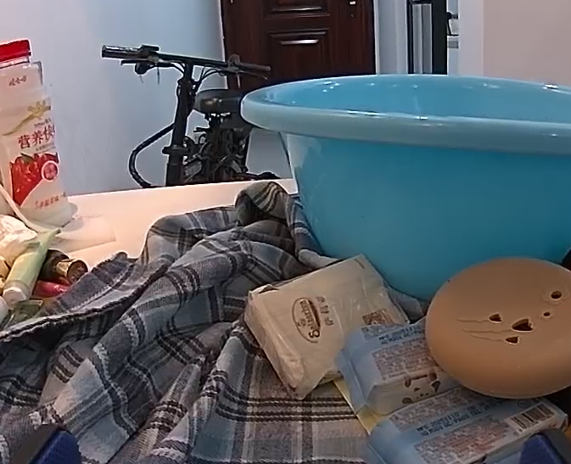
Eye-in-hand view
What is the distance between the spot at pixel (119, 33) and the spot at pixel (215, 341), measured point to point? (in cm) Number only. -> 183.5
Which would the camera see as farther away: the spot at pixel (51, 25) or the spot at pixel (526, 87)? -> spot at pixel (51, 25)
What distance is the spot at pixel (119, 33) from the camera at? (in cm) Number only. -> 180.4
